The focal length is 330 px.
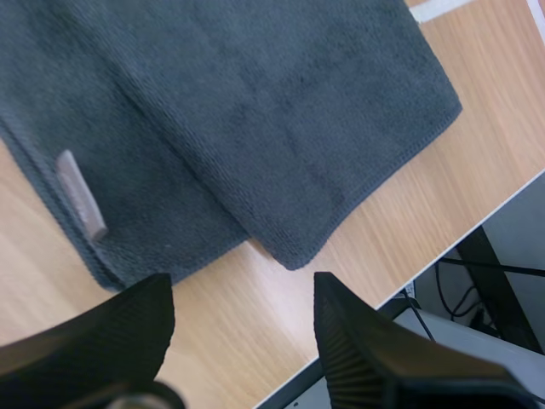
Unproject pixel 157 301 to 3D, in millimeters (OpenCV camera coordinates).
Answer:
(-38, 31, 104)

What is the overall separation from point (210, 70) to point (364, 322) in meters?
0.139

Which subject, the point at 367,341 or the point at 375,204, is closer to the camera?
the point at 367,341

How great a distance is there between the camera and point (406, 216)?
214mm

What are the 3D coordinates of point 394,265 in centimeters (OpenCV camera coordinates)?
(7.4, 3.9, 20.9)

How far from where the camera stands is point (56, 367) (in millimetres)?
60

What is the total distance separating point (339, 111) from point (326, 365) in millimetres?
137

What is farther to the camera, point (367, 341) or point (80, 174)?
point (80, 174)

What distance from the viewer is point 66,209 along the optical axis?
0.149 meters

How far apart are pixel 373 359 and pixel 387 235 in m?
0.157

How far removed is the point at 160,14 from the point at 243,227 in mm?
112

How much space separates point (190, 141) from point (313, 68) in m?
0.081

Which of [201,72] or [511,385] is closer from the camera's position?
[511,385]

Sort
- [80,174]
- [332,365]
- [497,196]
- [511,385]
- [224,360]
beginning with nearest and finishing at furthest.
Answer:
1. [511,385]
2. [332,365]
3. [80,174]
4. [224,360]
5. [497,196]

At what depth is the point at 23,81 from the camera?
0.145 metres

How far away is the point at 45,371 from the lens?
58mm

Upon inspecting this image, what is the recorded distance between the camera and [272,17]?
7.02 inches

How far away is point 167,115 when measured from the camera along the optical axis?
156 mm

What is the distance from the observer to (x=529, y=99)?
25.5cm

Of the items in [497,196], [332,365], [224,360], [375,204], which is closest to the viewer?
[332,365]

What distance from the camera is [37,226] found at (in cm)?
15.1

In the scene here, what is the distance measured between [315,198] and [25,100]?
14.2cm

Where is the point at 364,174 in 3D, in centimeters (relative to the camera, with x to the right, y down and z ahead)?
(4.9, -1.7, 18.8)
